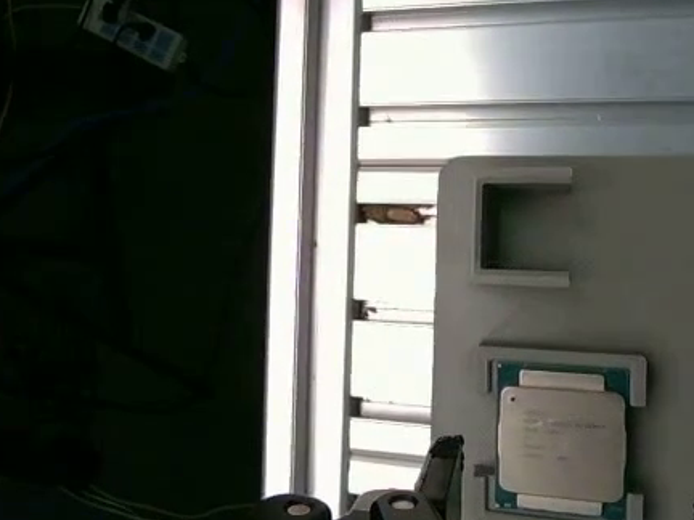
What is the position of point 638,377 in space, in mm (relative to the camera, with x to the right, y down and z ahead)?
(98, 40, 213)

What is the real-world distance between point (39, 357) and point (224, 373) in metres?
0.395

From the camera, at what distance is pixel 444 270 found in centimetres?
23.8

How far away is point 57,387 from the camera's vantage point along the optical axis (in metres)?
1.239

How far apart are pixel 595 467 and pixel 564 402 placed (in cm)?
2.3

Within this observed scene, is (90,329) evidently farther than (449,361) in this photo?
Yes

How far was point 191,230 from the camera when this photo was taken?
1155 mm

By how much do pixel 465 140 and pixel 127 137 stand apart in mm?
1068

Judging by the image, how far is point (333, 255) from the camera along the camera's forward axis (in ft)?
0.843

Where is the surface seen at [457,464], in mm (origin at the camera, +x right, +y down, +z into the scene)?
(26, 48, 152)

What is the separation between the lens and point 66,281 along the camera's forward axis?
1.230 metres

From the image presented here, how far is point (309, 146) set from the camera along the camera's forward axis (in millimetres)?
258

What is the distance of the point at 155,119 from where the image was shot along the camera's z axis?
46.18 inches

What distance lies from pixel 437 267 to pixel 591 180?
6.3cm

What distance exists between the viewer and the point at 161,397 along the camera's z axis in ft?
3.859

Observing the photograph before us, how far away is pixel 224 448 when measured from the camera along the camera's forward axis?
1142mm

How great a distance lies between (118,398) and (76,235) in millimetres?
320

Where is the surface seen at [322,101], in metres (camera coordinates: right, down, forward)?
(-0.010, -0.065, 0.258)

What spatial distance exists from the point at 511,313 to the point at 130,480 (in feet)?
3.731

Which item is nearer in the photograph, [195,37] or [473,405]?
[473,405]

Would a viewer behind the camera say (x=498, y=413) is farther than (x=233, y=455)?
No
